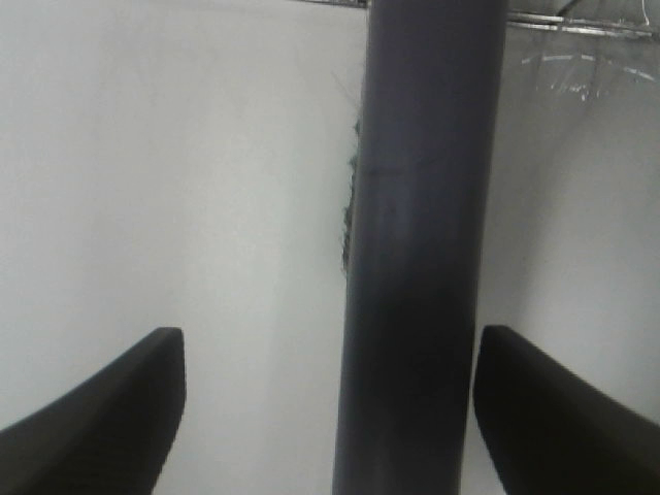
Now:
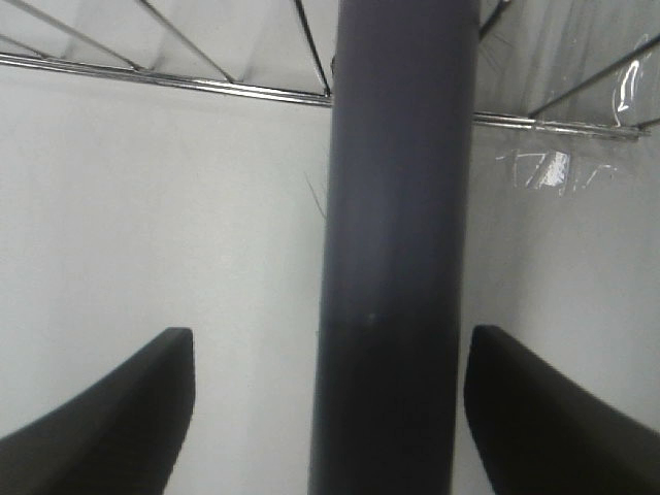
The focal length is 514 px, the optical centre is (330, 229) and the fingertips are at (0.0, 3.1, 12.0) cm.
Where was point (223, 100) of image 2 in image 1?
[250, 0]
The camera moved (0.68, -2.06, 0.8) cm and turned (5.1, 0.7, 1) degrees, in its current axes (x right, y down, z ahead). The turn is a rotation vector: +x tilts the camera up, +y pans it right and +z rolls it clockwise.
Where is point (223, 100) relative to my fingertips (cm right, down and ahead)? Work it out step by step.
In image 1: (250, 0)
Lens distortion: small
Corrected for the turn = (250, 0) rotated by (-5.1, -0.7, -1) degrees = (243, 54)
Parallax in y = 54 - 100 = -46 px
Pixels from centre = 54 - 229 = -175 px
Depth = (focal length * move down - pixels from centre * move ahead) / parallax = (514 * (-2.06) - (-175) * 0.8) / (-46) = (-1058.84 - (-140)) / (-46) = -918.84 / (-46) = 20.0 cm
Right of the camera = (x - centre x) * depth / focal length = (223 - 330) * 20.0 / 514 = -4.2 cm
Down from the camera = (y - centre y) * depth / focal length = (100 - 229) * 20.0 / 514 = -5.0 cm
From the fingertips = (right, down, depth) - fingertips = (-4.2, -5.0, 20.0) - (0.0, 3.1, 12.0) = (-4.2, -8.1, 8.0) cm
Between the fingers? no
